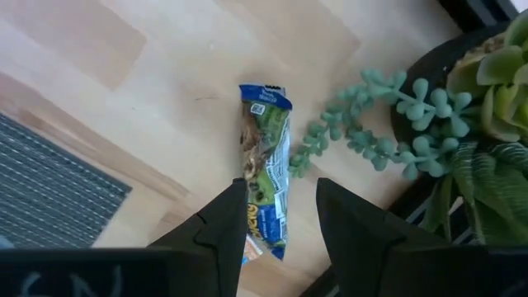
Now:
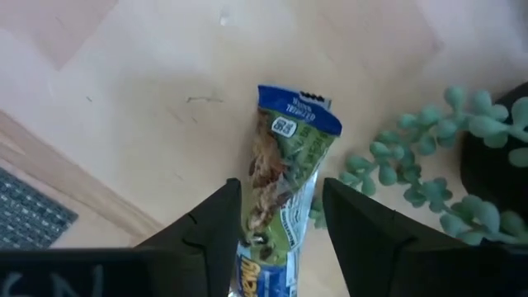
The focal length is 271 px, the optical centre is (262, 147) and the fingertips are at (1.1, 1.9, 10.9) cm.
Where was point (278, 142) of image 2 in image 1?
[255, 119]
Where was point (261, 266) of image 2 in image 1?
[258, 206]
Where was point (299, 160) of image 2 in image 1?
[269, 128]
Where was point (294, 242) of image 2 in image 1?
[278, 188]
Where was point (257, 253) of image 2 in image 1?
[254, 197]
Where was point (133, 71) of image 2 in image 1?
[160, 87]
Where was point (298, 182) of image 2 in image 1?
[272, 143]
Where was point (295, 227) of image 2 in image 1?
[279, 178]
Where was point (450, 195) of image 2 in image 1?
[375, 140]
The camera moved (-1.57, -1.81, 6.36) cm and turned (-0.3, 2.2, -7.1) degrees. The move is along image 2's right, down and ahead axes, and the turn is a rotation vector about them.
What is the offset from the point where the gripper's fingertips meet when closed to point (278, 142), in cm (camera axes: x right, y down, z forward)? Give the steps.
Match in image 1: (255, 119)
Lens distortion: small
Without the rotation = (255, 119) rotated by (0.3, -2.2, 7.1) degrees = (248, 116)
Shift in x = 248 - 278 = -30 px
Pixels from centre = 248 - 262 = -14 px
Depth = (focal length * move right - pixels from centre * move ahead) / shift = (271 * (-1.57) - (-14) * 6.36) / (-30) = (-425.47 - (-89.04)) / (-30) = -336.43 / (-30) = 11.2 cm
Right of the camera = (x - centre x) * depth / focal length = (278 - 262) * 11.2 / 271 = 0.7 cm
Down from the camera = (y - centre y) * depth / focal length = (142 - 147) * 11.2 / 271 = -0.2 cm
Offset = (right, down, depth) - fingertips = (0.7, -0.2, 11.2) - (1.1, 1.9, 10.9) = (-0.4, -2.1, 0.3) cm
Would closing now pinch that exact spot? no
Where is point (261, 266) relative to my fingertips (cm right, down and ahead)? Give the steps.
Match in image 1: (258, 206)
Lens distortion: small
Without the rotation = (258, 206) rotated by (0.3, -2.2, 7.1) degrees = (240, 203)
Shift in y = 203 - 266 = -63 px
Pixels from centre = 203 - 147 = 56 px
Depth = (focal length * move down - pixels from centre * move ahead) / shift = (271 * (-1.81) - 56 * 6.36) / (-63) = (-490.51 - 356.16) / (-63) = -846.67 / (-63) = 13.4 cm
Right of the camera = (x - centre x) * depth / focal length = (261 - 262) * 13.4 / 271 = 0.0 cm
Down from the camera = (y - centre y) * depth / focal length = (266 - 147) * 13.4 / 271 = 5.9 cm
Offset = (right, down, depth) - fingertips = (0.0, 5.9, 13.4) - (1.1, 1.9, 10.9) = (-1.1, 4.0, 2.5) cm
Would closing now pinch that exact spot? no
